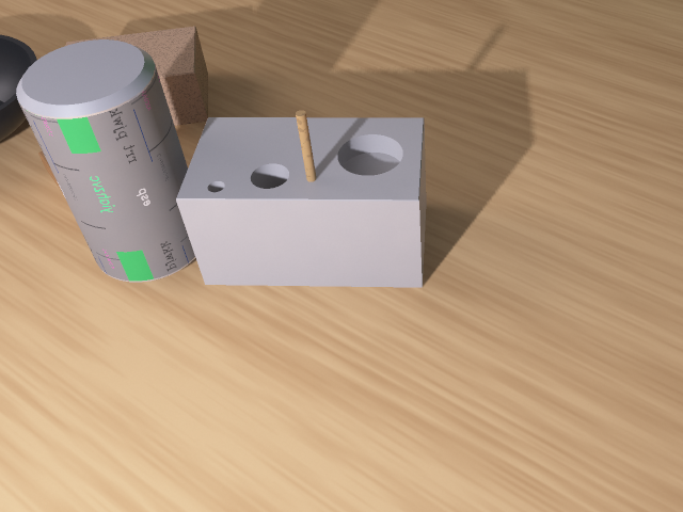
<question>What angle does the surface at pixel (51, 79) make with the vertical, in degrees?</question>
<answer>90</answer>
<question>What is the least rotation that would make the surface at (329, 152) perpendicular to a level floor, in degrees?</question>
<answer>90</answer>
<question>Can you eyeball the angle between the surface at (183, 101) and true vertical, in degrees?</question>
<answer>0</answer>
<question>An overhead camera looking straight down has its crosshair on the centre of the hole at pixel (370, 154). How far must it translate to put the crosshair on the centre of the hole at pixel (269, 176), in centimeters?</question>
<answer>5</answer>
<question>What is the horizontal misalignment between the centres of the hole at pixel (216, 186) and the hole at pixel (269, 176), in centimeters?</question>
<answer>3</answer>
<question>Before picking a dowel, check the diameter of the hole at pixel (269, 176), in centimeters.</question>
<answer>2</answer>
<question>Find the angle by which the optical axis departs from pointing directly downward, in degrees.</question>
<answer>44</answer>
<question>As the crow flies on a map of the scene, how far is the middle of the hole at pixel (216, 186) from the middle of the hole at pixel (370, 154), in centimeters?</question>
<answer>8</answer>
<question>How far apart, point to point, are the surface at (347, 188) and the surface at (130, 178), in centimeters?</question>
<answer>11</answer>
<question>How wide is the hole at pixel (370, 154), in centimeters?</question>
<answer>4</answer>
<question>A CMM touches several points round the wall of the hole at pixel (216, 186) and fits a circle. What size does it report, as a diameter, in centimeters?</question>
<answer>1</answer>
